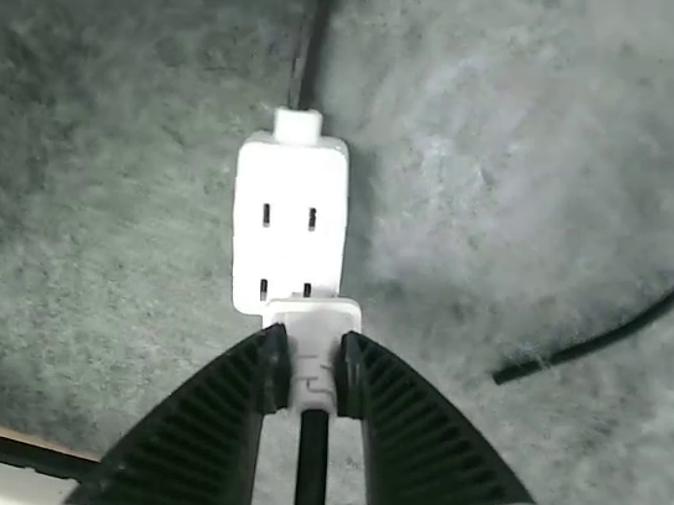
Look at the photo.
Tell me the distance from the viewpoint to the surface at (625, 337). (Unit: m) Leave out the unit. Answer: 0.179
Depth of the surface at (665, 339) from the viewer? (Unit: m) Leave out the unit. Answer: 0.180
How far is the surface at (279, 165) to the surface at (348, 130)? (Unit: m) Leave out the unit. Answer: 0.024
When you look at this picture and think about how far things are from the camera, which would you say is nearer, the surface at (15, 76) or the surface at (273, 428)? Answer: surface at (15, 76)
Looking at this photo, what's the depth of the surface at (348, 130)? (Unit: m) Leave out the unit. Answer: 0.154
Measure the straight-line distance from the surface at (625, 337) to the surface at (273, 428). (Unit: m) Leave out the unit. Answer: 0.124
